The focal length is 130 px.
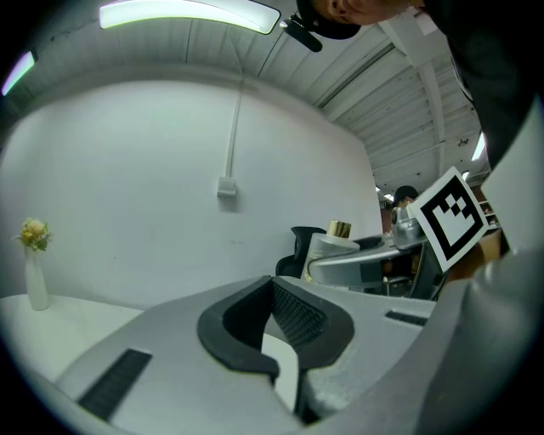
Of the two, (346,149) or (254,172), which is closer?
(254,172)

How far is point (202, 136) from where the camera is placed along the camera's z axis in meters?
0.62

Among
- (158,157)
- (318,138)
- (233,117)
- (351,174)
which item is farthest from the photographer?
(351,174)

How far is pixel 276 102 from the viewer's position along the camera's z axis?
968 millimetres

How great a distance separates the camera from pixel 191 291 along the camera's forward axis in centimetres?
47.5

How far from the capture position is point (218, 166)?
0.64 meters

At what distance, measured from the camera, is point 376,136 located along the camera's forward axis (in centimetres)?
172.5

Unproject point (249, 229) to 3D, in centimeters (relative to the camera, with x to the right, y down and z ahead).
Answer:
(-11.6, 7.3, 65.1)

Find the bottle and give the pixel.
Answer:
(332, 241)

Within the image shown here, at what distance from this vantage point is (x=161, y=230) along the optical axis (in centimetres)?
46.9

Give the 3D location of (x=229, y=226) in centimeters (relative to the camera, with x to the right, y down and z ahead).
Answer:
(-21.0, 5.2, 60.7)

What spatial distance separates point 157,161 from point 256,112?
77.3cm

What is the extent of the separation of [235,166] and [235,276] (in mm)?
579

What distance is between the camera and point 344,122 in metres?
1.59

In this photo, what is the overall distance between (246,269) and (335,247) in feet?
1.81

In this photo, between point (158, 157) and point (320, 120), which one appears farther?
point (320, 120)

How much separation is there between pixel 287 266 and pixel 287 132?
3.271 ft

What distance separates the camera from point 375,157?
2351 mm
